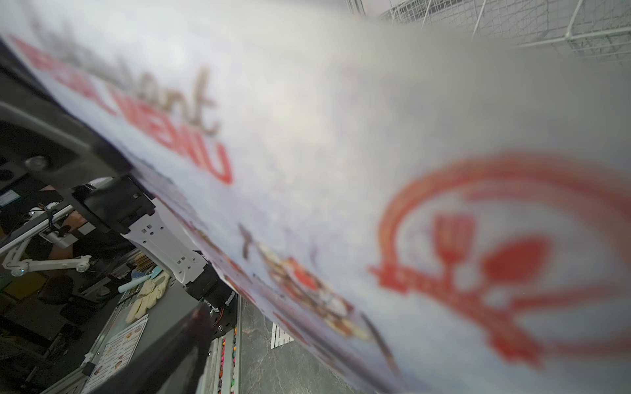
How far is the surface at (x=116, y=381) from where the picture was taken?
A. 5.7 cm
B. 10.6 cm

A

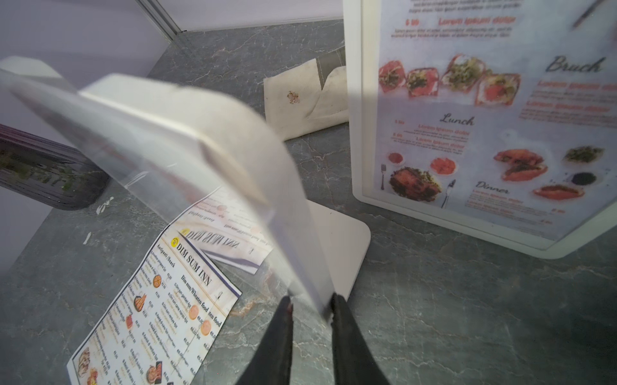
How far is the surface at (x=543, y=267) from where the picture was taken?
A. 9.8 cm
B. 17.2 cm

B

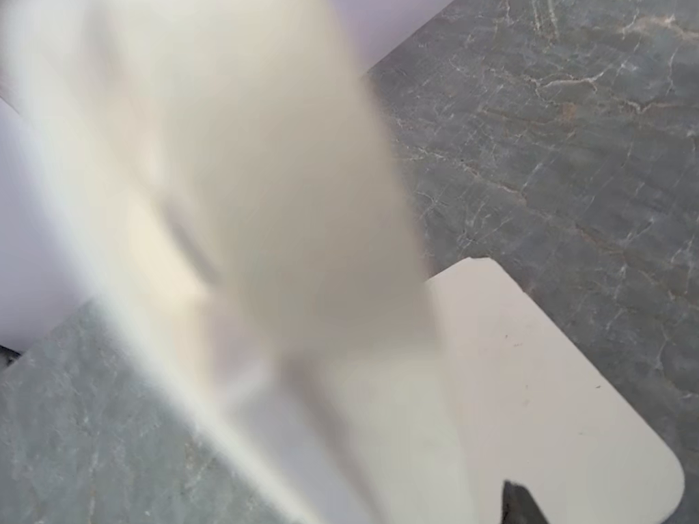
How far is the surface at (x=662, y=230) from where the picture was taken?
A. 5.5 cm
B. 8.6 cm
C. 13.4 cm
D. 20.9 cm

D

